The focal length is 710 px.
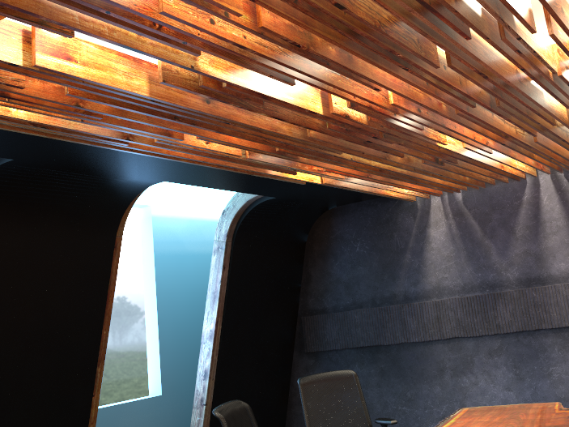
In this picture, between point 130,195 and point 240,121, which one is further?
point 130,195

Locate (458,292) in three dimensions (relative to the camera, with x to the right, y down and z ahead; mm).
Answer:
(2019, 915, 8287)

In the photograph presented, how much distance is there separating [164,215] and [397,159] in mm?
3919

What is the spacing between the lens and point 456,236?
8341 millimetres

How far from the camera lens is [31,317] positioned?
20.1ft

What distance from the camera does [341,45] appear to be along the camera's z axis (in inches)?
130

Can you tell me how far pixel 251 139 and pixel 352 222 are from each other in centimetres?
445

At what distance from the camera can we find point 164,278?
8.96 metres

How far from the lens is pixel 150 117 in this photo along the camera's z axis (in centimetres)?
427

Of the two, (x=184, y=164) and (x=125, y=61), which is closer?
(x=125, y=61)

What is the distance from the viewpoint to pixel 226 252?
818cm

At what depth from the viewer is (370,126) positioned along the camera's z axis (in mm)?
4866

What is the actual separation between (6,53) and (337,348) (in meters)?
6.70

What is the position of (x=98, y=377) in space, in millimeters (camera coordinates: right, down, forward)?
(-1698, 1488, 6836)

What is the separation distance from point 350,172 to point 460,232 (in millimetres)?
2459

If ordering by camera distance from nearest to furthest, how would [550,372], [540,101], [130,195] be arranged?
[540,101], [130,195], [550,372]

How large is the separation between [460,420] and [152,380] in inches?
171

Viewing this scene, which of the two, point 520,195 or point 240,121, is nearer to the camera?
point 240,121

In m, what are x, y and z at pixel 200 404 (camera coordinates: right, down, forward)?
(-0.92, 2.09, 8.20)

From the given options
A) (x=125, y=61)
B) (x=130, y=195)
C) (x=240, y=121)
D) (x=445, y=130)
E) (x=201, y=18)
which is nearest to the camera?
(x=201, y=18)

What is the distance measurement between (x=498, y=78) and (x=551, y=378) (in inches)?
180

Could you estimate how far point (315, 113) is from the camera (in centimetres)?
439

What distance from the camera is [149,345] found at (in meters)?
8.81
